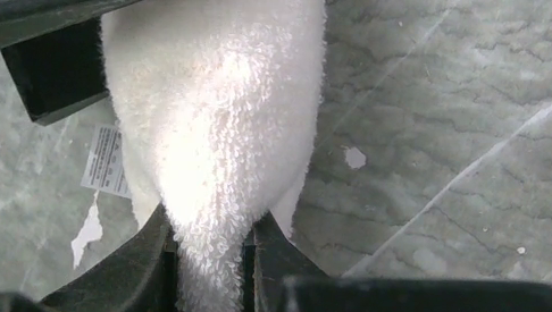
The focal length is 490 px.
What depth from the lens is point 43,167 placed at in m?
0.269

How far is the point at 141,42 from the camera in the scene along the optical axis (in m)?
0.121

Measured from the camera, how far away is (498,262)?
144 millimetres

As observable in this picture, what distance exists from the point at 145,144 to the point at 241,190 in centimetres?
2.7

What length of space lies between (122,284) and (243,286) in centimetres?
2.7

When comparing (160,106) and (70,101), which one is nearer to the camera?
(160,106)

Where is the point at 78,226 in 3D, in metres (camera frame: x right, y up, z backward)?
(-0.103, -0.037, -0.251)

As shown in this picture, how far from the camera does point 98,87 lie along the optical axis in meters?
0.190

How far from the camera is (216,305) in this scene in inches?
3.84

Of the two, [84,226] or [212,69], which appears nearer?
[212,69]

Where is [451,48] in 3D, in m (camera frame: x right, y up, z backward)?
(0.052, 0.032, -0.151)

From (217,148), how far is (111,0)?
0.039 m

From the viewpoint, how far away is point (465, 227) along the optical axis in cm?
14.9

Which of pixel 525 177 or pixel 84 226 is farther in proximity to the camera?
pixel 84 226

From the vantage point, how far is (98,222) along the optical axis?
24.2cm

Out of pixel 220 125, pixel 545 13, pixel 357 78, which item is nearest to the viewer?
pixel 220 125

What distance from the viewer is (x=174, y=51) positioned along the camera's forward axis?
118mm

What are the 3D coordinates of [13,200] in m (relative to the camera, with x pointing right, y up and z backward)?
(-0.159, -0.027, -0.286)

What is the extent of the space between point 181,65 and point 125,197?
0.427 feet

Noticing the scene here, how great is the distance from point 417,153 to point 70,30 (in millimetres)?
137

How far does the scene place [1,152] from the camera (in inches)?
11.60

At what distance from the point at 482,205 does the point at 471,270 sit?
0.019 m

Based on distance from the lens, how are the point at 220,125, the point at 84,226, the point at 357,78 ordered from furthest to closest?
the point at 84,226 → the point at 357,78 → the point at 220,125
